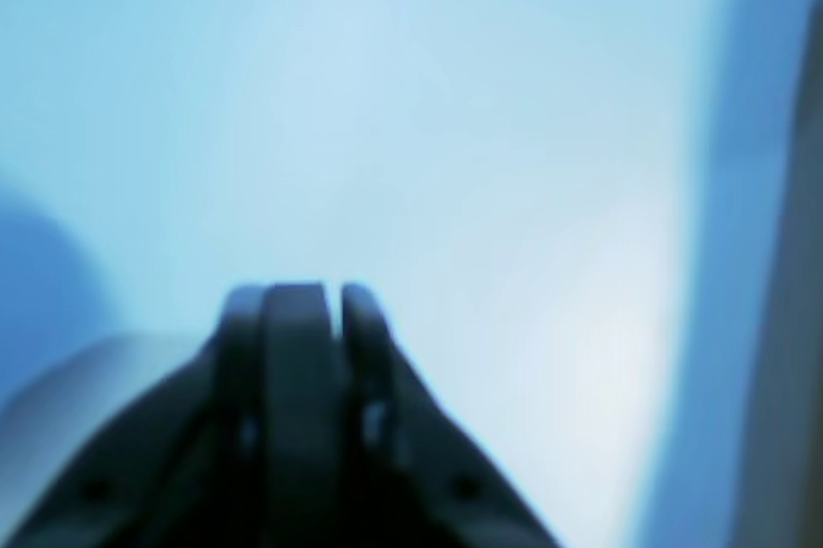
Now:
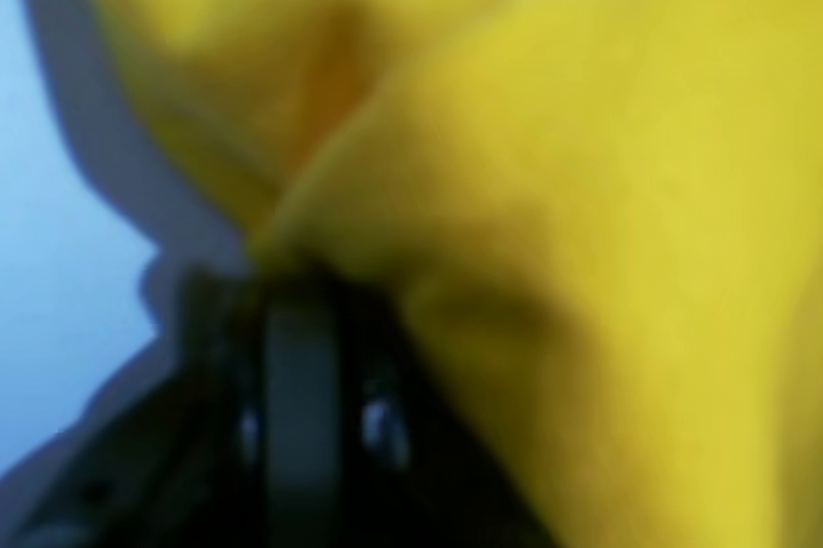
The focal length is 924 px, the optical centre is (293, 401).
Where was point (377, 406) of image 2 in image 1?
on the gripper
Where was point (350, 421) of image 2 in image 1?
on the gripper
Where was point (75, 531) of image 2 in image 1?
on the gripper
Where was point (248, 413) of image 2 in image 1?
on the gripper
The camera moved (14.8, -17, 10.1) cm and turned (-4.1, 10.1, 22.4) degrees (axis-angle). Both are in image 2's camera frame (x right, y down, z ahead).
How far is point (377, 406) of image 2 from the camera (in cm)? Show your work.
In image 1: it moves with the camera, so can't triangulate
Estimated depth ≈ 9.6 cm
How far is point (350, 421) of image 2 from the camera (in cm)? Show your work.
In image 1: it moves with the camera, so can't triangulate
Estimated depth ≈ 9.6 cm
